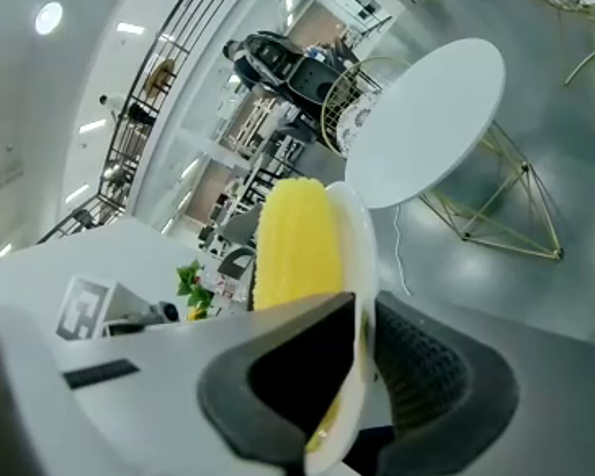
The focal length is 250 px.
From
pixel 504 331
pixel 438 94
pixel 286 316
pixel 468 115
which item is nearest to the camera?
pixel 504 331

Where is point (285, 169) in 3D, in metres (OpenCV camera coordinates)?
(-0.233, -1.140, 4.125)

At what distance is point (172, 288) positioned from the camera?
10.671 feet

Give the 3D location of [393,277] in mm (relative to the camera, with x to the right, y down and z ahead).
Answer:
(482, 219, 1234)

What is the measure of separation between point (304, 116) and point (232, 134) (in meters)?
3.144

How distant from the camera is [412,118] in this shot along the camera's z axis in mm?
480

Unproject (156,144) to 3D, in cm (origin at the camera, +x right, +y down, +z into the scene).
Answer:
(-297.7, -172.7, 476.1)

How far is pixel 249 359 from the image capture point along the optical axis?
69 mm

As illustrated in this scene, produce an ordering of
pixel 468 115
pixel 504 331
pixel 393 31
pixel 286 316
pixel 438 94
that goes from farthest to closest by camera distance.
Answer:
1. pixel 393 31
2. pixel 438 94
3. pixel 468 115
4. pixel 286 316
5. pixel 504 331

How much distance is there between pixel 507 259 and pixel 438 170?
66.4 cm

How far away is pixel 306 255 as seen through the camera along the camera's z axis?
5.28 inches

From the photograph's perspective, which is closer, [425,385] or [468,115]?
[425,385]

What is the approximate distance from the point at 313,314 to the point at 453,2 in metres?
3.705

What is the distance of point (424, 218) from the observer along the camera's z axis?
1177 mm

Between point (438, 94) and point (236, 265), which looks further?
point (236, 265)

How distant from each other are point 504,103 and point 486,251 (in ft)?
2.700

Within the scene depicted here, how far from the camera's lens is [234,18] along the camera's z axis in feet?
11.681

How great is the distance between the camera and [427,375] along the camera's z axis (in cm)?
7.5

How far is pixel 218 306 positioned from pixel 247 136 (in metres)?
4.223

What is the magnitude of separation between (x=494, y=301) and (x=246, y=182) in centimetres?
283.9

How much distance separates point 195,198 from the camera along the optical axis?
224.28 inches

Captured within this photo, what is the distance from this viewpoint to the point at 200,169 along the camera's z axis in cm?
530.8

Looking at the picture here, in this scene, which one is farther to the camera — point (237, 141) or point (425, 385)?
point (237, 141)
